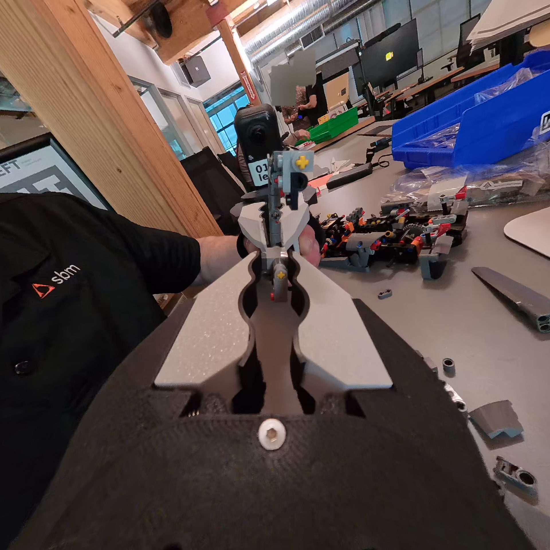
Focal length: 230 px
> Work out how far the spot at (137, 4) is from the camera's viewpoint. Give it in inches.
The camera is 134.3 inches from the spot at (137, 4).
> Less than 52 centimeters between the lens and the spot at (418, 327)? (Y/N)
Y.
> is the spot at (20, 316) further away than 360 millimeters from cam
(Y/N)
N.
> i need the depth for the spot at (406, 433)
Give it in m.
I'd say 0.053 meters.
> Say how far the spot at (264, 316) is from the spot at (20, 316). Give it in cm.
Best guess: 26.1 centimeters.
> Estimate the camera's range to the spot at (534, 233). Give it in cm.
Its depth is about 23.4 centimeters.
